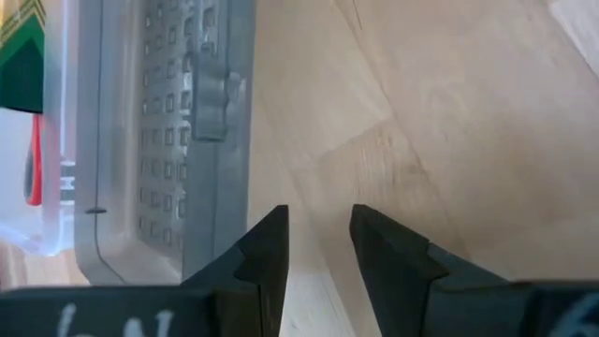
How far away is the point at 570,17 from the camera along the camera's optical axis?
7.4 cm

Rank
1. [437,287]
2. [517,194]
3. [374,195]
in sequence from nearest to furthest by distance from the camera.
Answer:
1. [437,287]
2. [517,194]
3. [374,195]

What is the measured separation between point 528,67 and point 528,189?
0.032 meters

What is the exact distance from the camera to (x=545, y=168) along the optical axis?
0.250 feet

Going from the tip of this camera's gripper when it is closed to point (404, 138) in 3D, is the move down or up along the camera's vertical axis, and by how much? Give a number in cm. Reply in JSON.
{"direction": "up", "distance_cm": 2.8}

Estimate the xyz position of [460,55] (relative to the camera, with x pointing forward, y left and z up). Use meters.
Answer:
(0.087, -0.047, 0.032)

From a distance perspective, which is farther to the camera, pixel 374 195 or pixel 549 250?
pixel 374 195

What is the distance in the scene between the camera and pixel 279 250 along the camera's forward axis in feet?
0.254

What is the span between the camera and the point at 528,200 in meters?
0.079

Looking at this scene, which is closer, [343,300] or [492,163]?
[492,163]

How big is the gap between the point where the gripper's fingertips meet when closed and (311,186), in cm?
1.4

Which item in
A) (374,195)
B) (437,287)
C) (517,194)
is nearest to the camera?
(437,287)

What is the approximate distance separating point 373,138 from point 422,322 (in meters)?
0.057

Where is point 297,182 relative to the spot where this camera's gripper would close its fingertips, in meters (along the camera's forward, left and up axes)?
(0.010, 0.011, 0.013)

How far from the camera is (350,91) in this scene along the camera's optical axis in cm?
10.5

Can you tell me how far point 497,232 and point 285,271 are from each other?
0.061 m

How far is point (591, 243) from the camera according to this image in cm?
7.3

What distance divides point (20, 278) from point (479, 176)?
0.415 metres

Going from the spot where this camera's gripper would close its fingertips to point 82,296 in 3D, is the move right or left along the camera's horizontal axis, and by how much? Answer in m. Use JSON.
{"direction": "left", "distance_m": 0.035}

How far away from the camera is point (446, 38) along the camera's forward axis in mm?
89

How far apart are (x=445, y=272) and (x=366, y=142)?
51 millimetres

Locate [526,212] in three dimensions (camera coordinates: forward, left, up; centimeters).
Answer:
(7.9, -6.0, -1.2)

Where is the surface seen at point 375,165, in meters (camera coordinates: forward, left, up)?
(0.101, -0.026, 0.001)

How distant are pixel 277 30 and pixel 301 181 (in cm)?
6.2

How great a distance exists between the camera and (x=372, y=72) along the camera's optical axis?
0.101 metres

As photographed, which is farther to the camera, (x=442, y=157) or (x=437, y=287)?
(x=442, y=157)

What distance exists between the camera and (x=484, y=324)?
0.046 meters
